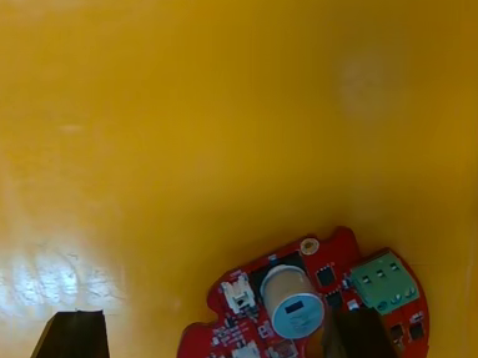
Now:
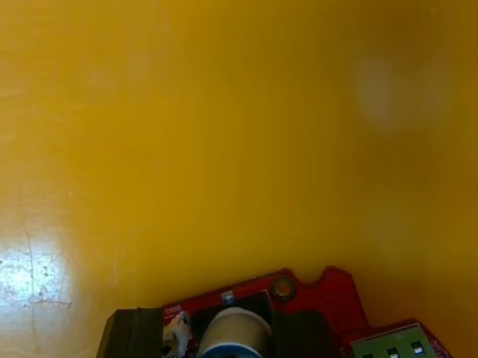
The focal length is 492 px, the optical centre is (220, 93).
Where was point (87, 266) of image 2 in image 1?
[159, 233]
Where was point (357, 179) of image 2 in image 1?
[334, 164]
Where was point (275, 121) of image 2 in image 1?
[279, 130]
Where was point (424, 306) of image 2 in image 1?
[386, 247]
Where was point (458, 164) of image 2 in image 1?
[400, 150]
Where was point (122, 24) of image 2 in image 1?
[180, 75]
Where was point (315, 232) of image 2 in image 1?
[309, 201]
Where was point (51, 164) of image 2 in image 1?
[135, 166]
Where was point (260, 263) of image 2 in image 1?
[273, 224]
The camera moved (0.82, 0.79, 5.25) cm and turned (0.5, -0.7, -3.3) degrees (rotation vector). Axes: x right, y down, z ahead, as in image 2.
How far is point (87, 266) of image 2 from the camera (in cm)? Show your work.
In image 1: (159, 233)
Lens distortion: small
With the camera's turn undone = (159, 233) rotated by (-0.5, 0.7, 3.3) degrees = (157, 234)
Parallax in x = 157 − 87 = 70 px
Pixels from centre = 157 − 220 = -63 px
Depth = (focal length × move right − pixels from centre × move ahead) ÷ parallax = (492 × 0.82 − (-63) × 5.25) ÷ 70 = (403.44 − (-330.75)) ÷ 70 = 734.19 ÷ 70 = 10.5 cm
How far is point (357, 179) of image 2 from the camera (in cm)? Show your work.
In image 1: (334, 164)
Lens distortion: small
With the camera's turn undone = (334, 164) rotated by (-0.5, 0.7, 3.3) degrees = (336, 175)
Parallax in x = 336 − 357 = -21 px
Pixels from centre = 336 − 220 = 116 px
Depth = (focal length × move right − pixels from centre × move ahead) ÷ parallax = (492 × 0.82 − 116 × 5.25) ÷ (-21) = (403.44 − 609) ÷ (-21) = -205.56 ÷ (-21) = 9.8 cm
